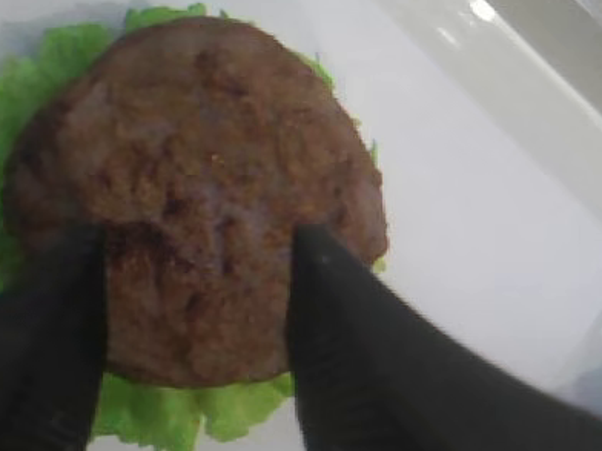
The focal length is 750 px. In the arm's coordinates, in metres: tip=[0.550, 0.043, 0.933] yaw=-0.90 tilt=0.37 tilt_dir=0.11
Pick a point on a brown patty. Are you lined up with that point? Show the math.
Brown patty: pixel (201, 143)
Where the gripper would land: (153, 219)
Offset right in the picture ≈ 0.011 m
Offset up in the picture ≈ 0.018 m
Picture right, in the arm's axes = (cos(yaw), sin(yaw)) = (cos(-0.90), sin(-0.90)) = (0.622, -0.783)
Picture up, in the arm's axes = (-sin(yaw), cos(yaw)) = (0.783, 0.622)
Move = offset right * picture right + offset up * picture up = 0.011 * (0.622, -0.783) + 0.018 * (0.783, 0.622) = (0.021, 0.003) m
New position = tip + move = (0.550, 0.043) + (0.021, 0.003) = (0.571, 0.046) m
Length of the move = sqrt(0.021^2 + 0.003^2) = 0.021 m
Lined up (within 0.02 m)? 0.021 >= 0.02, so no
